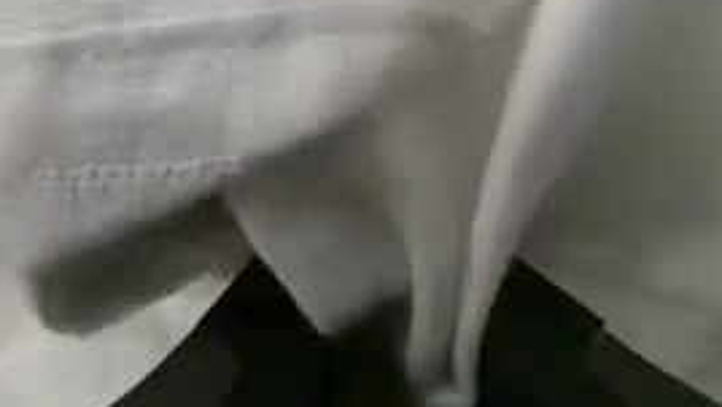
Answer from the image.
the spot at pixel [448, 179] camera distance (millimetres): 82
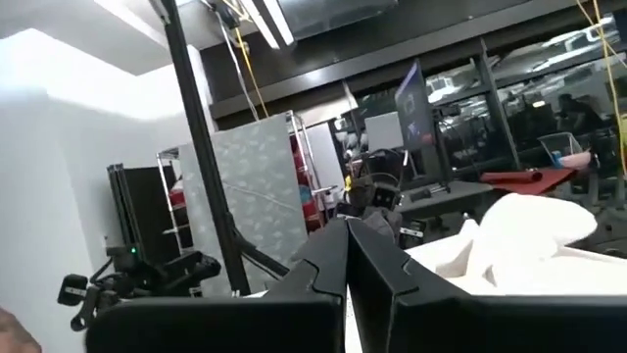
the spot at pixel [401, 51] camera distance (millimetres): 3117
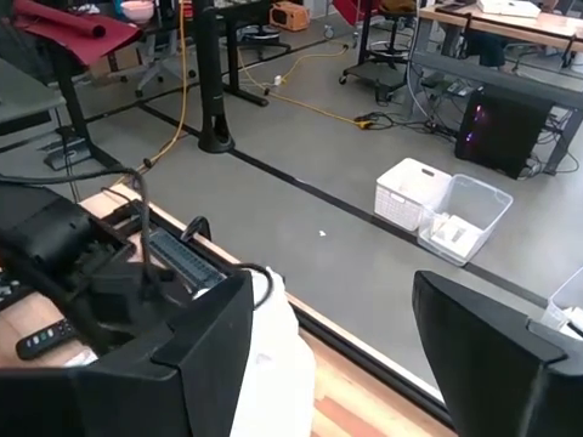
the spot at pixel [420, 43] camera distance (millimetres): 3306
